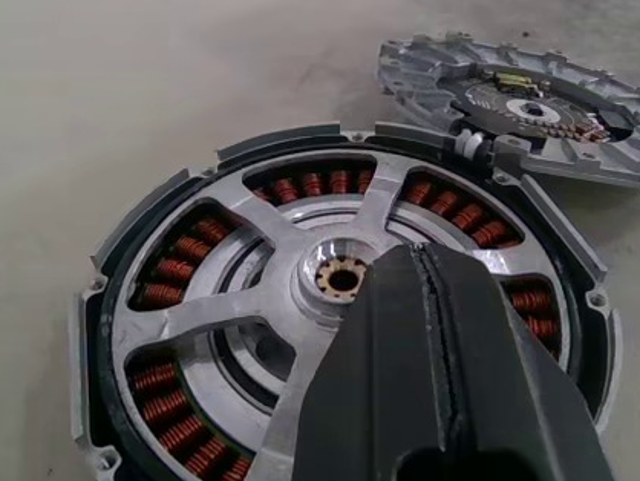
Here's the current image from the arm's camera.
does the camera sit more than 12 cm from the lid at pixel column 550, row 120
Yes.

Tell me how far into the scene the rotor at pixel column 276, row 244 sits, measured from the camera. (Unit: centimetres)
Approx. 12.3 cm.

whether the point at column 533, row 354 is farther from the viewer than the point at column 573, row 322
No.

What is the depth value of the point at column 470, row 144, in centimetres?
Approx. 13.9 cm.

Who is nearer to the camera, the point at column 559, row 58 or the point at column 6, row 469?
The point at column 6, row 469.

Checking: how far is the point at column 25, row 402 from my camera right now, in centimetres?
Approx. 13.1 cm.

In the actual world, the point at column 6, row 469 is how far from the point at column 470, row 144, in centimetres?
Approx. 11.8 cm.

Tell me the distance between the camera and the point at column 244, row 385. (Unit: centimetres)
Approx. 11.0 cm.

